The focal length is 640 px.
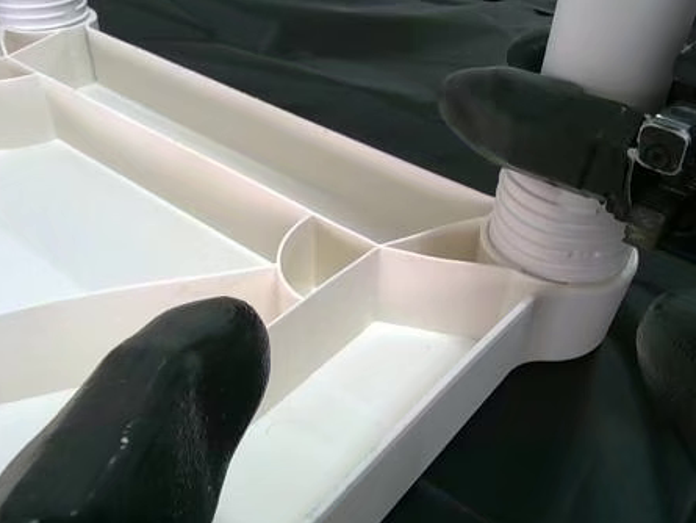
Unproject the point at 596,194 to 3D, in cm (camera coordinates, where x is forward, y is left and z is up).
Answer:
(16.3, -6.5, 1.7)

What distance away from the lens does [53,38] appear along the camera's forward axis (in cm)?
35.9

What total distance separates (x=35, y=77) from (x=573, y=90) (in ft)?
0.89

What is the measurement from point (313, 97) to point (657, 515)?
306mm

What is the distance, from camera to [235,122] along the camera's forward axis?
1.038 feet

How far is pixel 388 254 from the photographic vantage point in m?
0.21

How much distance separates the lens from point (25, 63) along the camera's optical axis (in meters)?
0.35

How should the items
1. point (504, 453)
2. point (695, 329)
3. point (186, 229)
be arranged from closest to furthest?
point (695, 329) → point (504, 453) → point (186, 229)

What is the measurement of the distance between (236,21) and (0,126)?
0.25 m

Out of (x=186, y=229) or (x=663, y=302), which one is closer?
(x=663, y=302)

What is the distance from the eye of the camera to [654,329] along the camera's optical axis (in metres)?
0.09

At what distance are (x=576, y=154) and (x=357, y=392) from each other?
95mm

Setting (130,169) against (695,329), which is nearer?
(695,329)

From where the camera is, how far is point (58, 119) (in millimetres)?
328

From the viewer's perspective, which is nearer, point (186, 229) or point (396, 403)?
point (396, 403)

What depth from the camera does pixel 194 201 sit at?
0.28m

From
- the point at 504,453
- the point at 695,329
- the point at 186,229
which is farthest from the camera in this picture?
the point at 186,229

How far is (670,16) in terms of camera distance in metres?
0.15

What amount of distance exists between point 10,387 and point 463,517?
13.6 centimetres

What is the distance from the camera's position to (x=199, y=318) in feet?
0.28

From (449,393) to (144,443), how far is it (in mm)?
121

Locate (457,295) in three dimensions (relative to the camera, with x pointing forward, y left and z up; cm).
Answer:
(21.3, -3.7, -1.1)

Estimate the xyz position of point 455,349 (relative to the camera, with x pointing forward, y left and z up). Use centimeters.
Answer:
(21.1, -3.6, -2.9)
